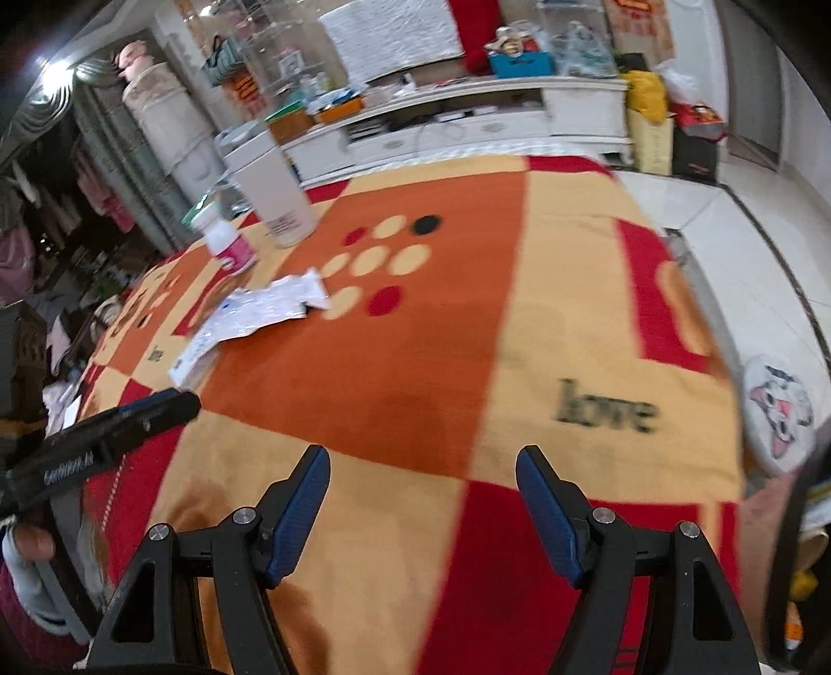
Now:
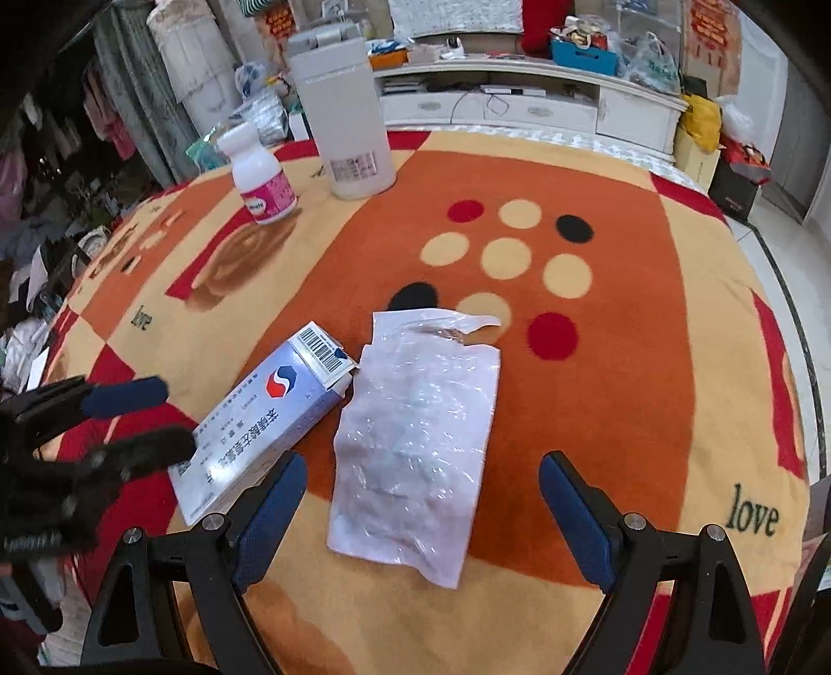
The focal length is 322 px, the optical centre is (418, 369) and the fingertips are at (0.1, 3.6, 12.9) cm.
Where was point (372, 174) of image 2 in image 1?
[297, 226]
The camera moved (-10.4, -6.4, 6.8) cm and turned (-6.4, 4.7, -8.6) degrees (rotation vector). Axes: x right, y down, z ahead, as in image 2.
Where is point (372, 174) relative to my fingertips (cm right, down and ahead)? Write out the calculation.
In image 1: (297, 226)
Lens distortion: too large to triangulate
Estimated depth ≈ 24.5 cm
Right of the camera ≈ -4.0 cm
Down from the camera ≈ -17.2 cm
From the fingertips = (right, down, depth) − fingertips = (-4.0, -17.2, 24.5) − (0.1, 3.6, 12.9) = (-4.1, -20.8, 11.6) cm
If I closed now, would that point be between the fingertips? no
